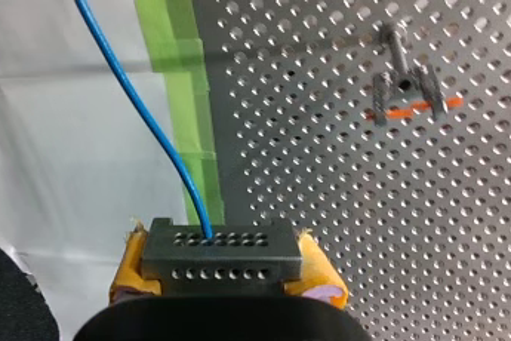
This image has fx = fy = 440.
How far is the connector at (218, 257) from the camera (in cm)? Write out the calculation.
Real size ≈ 4.0 cm
Endpoints: (142, 257), (299, 257)
Size in the image = 299 − 142 = 157 px
Distance from the camera = focal length × real size ÷ size in the image = 440 × 4.0 ÷ 157 = 11.2 cm
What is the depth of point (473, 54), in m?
0.33
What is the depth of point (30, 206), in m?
0.57
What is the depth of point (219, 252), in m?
0.11
